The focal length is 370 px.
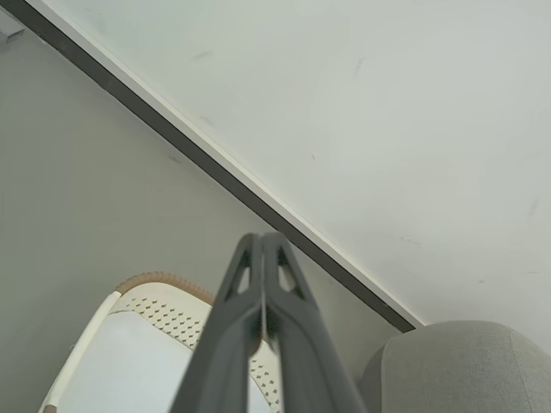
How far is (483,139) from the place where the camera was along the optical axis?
2.168 ft

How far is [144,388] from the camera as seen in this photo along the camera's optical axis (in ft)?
1.439

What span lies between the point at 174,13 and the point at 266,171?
1.113 feet

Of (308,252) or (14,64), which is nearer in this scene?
(14,64)

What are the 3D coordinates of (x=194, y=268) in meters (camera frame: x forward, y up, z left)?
(0.659, -0.112, 0.145)

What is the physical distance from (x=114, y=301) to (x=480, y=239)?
2.397 ft

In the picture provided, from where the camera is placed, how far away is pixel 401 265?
87.9cm

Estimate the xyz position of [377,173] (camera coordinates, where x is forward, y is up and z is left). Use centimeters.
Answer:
(74.0, 6.5, -19.9)

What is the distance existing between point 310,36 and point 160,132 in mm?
356

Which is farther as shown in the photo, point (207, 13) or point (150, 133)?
point (150, 133)

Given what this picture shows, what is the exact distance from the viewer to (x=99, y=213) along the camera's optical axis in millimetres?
583

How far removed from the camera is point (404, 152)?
0.703 m

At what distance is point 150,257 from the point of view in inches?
23.84

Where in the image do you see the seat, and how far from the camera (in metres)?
[467, 396], 0.548 metres

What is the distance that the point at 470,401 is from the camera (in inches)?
21.24

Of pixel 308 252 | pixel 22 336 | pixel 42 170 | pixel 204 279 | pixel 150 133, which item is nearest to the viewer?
pixel 22 336

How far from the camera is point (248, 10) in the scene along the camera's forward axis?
23.57 inches

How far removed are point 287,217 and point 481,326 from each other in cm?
41.9

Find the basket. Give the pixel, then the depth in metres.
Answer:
(147,308), 0.461 metres
